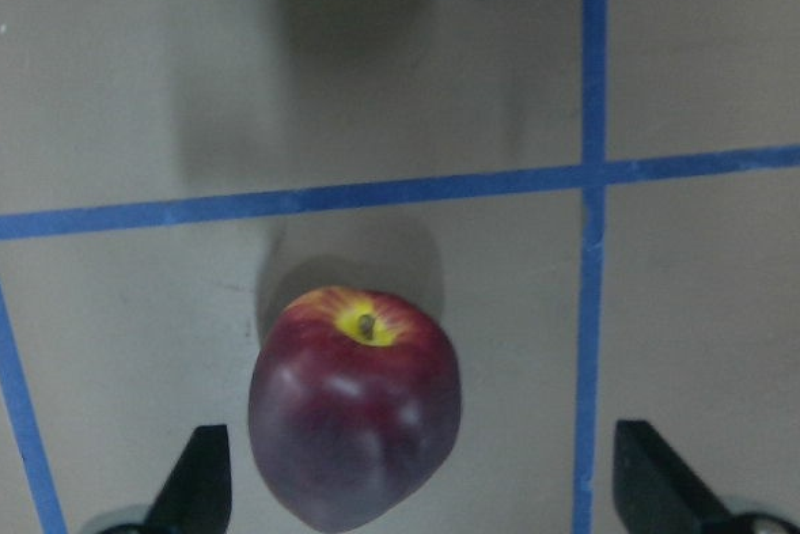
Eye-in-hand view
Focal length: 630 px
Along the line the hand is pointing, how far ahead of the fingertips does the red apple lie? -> Something like 0.031 m.
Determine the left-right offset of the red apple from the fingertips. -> Something like 0.017 m to the left.
